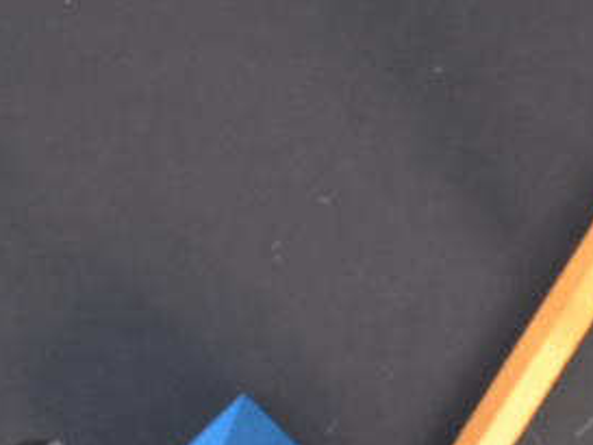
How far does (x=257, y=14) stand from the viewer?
0.138m

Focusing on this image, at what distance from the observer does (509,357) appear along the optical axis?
145 millimetres

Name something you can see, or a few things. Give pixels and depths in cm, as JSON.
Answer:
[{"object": "pencil", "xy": [581, 291], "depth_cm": 13.3}]

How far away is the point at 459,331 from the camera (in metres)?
0.145

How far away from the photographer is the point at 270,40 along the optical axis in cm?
13.9

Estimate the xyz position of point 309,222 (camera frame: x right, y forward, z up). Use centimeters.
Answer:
(0.3, 14.3, 0.0)

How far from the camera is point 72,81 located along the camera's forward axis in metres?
0.143

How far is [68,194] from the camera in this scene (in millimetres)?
146

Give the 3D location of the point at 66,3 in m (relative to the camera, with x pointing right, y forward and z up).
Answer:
(-0.047, 0.140, 0.045)

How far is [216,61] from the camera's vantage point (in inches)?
5.52

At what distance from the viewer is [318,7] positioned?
0.137m
